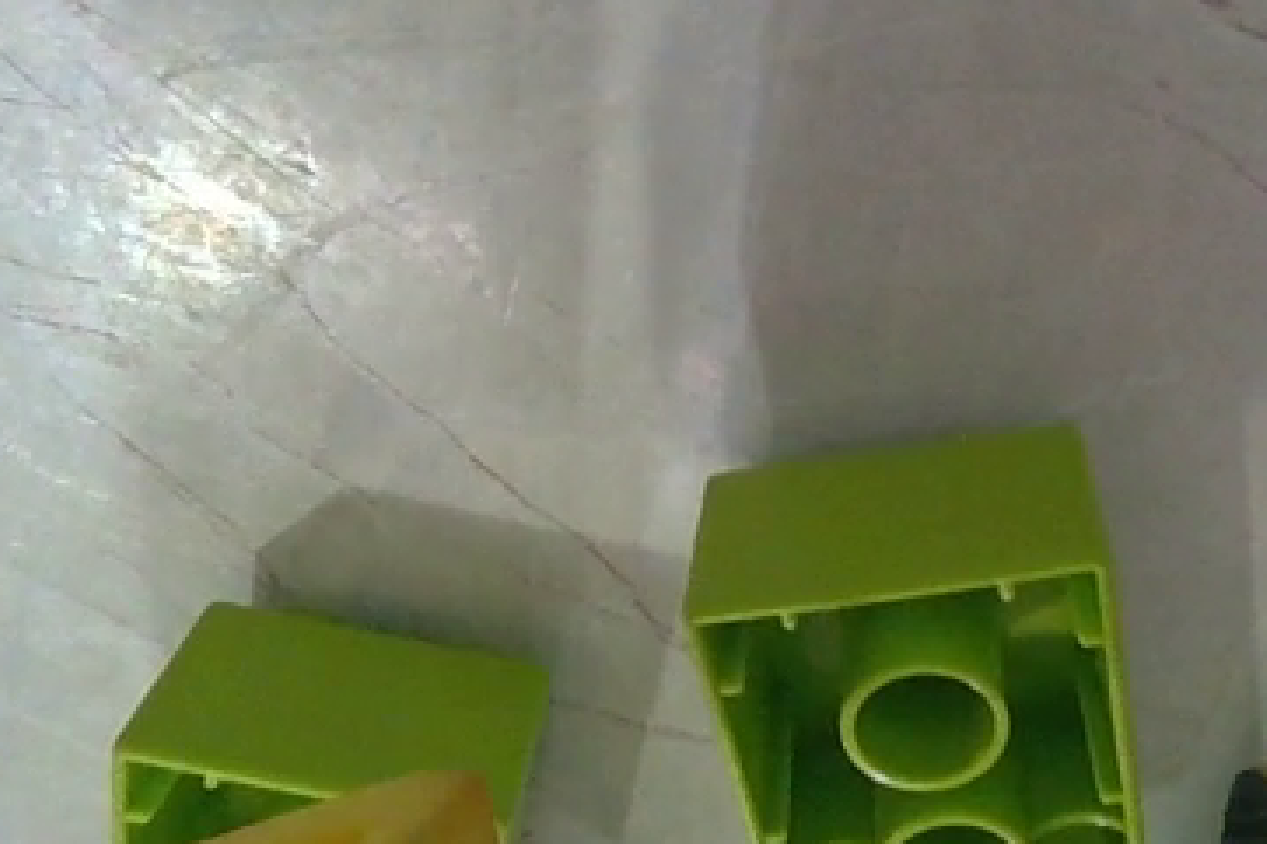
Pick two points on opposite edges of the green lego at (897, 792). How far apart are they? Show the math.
Physical span ≈ 3.2 cm
Endpoints: (746, 811), (1132, 764)
Span in the image = √((1132 − 746)² + (811 − 764)²) = 389 px
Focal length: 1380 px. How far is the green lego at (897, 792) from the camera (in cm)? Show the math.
Depth = focal length × physical span / span in the image = 1380 × 3.2 / 389 = 11.4 cm
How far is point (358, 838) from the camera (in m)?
0.080
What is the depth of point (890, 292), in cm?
11.4
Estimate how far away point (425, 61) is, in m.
0.106
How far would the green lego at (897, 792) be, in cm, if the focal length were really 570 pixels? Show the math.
Depth = focal length × physical span / span in the image = 570 × 3.2 / 389 = 4.7 cm
